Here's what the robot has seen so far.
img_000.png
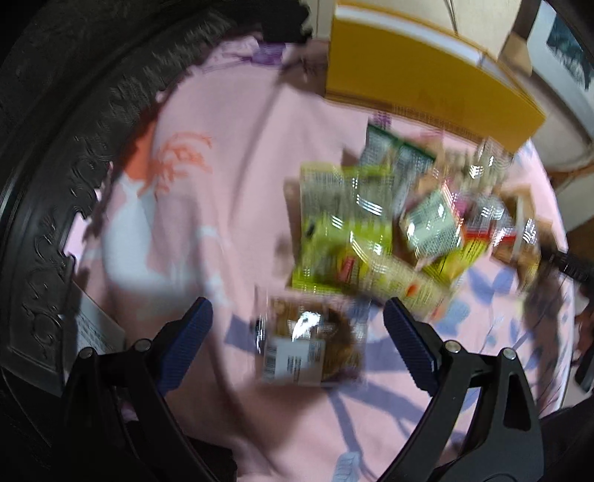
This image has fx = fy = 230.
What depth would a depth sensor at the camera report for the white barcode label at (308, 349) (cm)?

13.0

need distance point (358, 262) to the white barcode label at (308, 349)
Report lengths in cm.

6.4

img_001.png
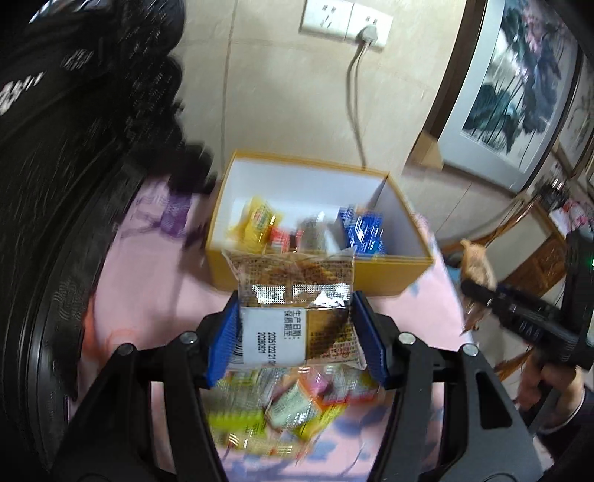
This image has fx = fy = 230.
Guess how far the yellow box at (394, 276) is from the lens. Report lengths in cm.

32.2

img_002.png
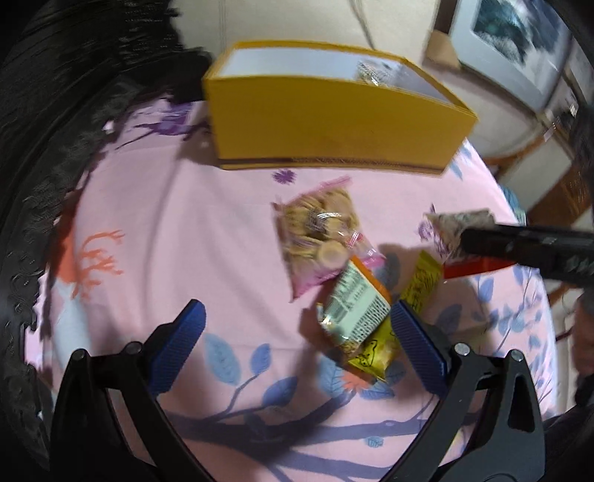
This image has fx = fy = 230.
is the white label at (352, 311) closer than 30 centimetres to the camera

Yes

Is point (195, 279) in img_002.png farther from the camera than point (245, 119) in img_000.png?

No

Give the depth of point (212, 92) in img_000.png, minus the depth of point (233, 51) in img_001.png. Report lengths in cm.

-4.8

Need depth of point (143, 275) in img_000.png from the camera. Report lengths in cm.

17.0

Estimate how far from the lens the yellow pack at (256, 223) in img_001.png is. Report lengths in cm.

39.6

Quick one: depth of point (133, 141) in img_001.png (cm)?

34.9

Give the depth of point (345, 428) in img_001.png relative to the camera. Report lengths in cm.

22.8

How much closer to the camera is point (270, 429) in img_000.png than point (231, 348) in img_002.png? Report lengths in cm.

3.9

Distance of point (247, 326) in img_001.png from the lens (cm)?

10.5

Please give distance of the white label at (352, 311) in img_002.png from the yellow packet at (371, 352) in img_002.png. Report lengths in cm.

3.7

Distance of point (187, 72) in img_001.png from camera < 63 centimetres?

Yes

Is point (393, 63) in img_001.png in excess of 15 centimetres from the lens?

Yes

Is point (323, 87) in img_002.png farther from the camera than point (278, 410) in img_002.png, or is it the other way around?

point (323, 87) in img_002.png

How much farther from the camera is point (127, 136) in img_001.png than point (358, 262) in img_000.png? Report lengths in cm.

19.2

